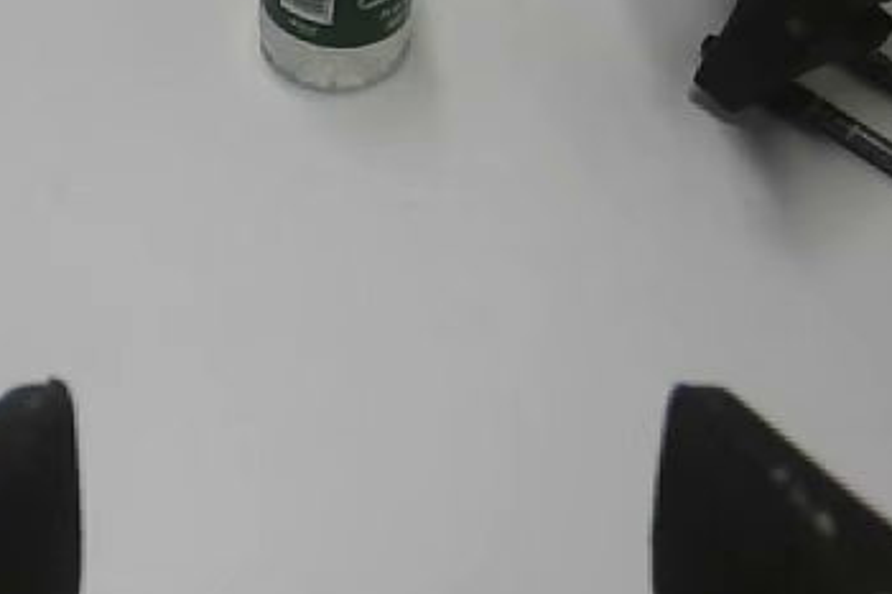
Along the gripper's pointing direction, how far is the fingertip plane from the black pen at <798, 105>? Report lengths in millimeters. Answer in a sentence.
The gripper's remaining advance to be level with the black pen at <798, 105> is 363 mm.
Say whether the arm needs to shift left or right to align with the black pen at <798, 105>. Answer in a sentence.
Relative to the gripper, the black pen at <798, 105> is on the right.
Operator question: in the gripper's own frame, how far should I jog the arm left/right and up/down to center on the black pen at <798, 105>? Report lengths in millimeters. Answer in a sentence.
In the gripper's own frame, pointing the fingers straight at the black pen at <798, 105> calls for a shift of 174 mm right and 88 mm down.
